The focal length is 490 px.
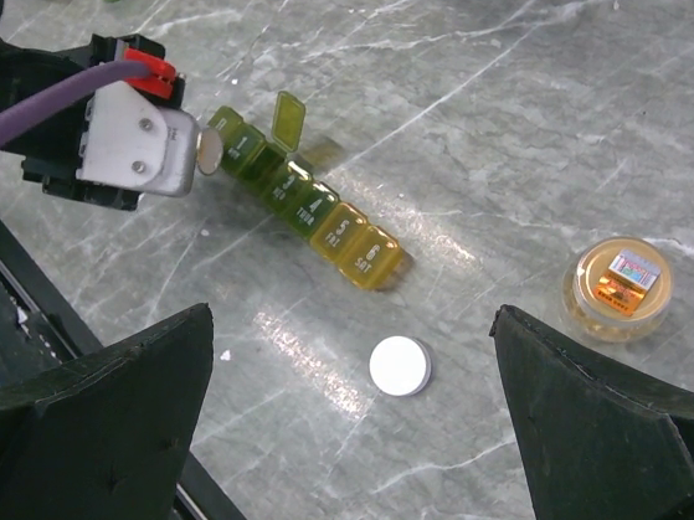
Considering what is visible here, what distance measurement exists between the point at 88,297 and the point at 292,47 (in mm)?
289

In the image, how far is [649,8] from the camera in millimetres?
321

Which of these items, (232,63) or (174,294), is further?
(232,63)

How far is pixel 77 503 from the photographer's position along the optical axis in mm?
83

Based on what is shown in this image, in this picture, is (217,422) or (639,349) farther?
(217,422)

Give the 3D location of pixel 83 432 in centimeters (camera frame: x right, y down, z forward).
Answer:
(-4.5, 2.9, 8.5)

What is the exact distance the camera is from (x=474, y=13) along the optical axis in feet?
1.214

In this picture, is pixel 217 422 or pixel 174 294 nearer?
pixel 217 422

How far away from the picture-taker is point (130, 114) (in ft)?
0.745

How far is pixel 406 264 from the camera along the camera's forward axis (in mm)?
345

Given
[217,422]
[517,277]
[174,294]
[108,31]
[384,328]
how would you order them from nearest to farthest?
[517,277]
[384,328]
[217,422]
[174,294]
[108,31]

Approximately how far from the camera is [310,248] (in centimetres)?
37.7

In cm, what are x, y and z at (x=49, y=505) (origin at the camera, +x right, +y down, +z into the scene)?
(-4.5, 3.8, 7.7)

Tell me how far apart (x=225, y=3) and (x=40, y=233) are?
0.291 metres

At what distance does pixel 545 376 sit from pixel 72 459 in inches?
3.59

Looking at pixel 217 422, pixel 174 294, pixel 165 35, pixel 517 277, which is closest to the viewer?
pixel 517 277

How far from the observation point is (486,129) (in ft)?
1.133

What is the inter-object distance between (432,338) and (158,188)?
19.3 cm

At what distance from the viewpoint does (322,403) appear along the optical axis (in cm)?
34.5

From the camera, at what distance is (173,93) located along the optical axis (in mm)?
236

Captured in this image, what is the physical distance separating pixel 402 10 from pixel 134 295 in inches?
13.04

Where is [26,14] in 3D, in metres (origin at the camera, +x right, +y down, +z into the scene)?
(-0.380, -0.293, 0.593)

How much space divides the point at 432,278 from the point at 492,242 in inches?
1.86
